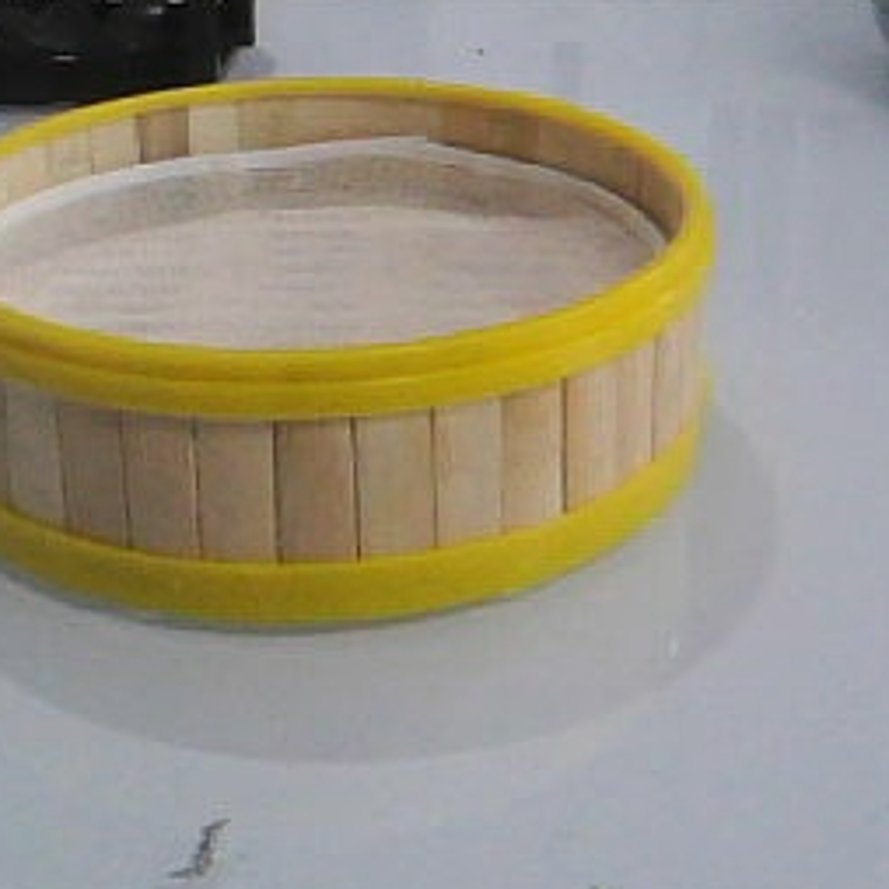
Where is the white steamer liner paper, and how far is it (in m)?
(299, 243), 0.546 m
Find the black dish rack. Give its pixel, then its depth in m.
(5, 36), 0.754 m
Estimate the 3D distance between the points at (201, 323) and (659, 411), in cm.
13.5
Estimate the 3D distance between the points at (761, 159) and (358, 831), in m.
0.431
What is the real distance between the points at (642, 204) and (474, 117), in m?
0.078
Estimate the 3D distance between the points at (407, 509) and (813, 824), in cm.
11.1
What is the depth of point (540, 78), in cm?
82.7
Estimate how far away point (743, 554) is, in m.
0.433
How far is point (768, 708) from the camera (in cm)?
38.0
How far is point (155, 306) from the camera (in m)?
0.502
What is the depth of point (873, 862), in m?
0.335
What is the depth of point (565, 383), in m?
0.400
